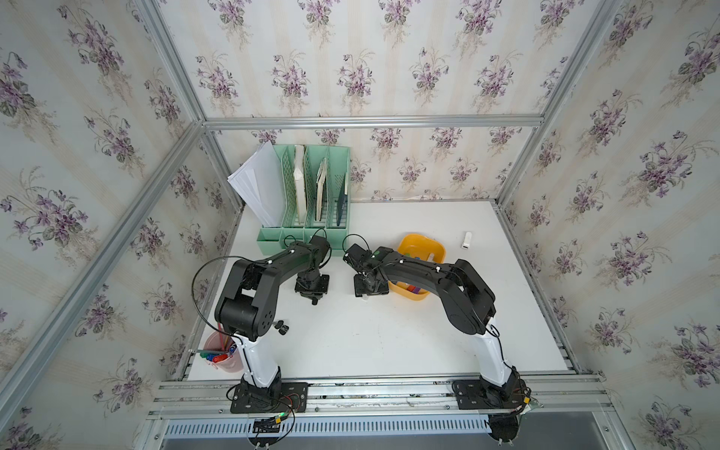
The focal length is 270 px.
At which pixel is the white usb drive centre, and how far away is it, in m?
(357, 304), 0.924 m
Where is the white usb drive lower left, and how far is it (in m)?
(310, 329), 0.898 m
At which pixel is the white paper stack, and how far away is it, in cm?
(261, 182), 96.5 cm
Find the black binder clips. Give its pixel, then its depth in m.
(283, 330), 0.857 m
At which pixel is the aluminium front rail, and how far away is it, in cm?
(348, 399), 75.2 cm
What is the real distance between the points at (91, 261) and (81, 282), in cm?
5.0
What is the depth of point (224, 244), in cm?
114.3
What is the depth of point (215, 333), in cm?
76.0
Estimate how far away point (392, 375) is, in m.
0.80
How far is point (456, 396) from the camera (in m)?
0.74
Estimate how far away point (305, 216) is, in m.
1.06
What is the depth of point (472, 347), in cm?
61.7
